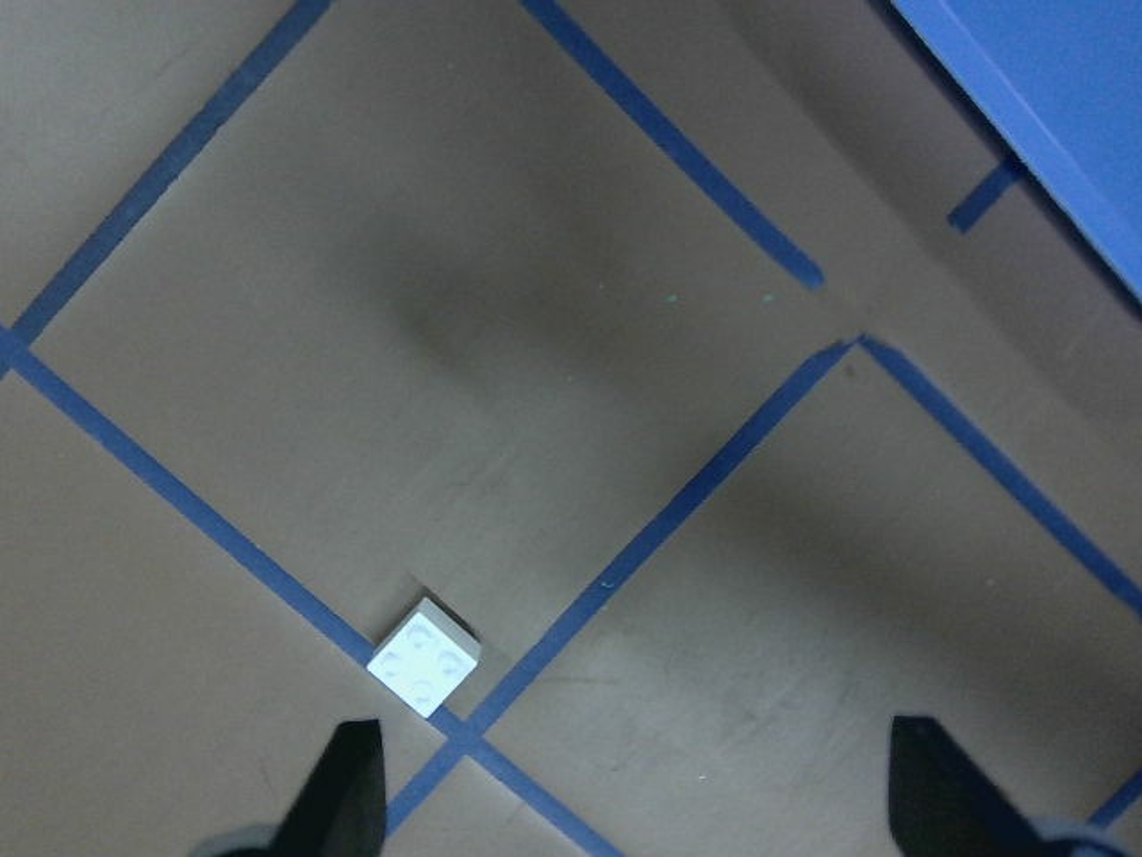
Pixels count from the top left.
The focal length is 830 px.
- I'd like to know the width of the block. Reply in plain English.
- 1.5 inches wide.
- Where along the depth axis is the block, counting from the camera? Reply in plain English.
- Roughly 13.4 inches from the viewpoint.
